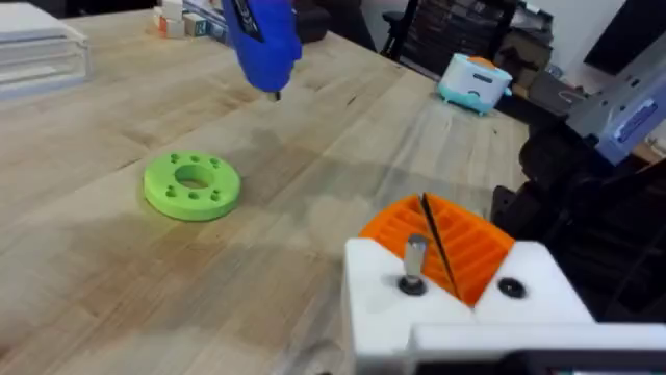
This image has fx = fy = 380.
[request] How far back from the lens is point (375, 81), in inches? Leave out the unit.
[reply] 31.3
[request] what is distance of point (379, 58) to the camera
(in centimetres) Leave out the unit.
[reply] 92.8
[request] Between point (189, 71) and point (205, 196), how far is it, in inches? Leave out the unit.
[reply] 11.9
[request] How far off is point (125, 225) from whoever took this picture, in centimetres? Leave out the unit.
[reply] 32.2
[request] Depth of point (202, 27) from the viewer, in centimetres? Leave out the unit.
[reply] 67.8
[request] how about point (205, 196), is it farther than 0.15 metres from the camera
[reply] yes
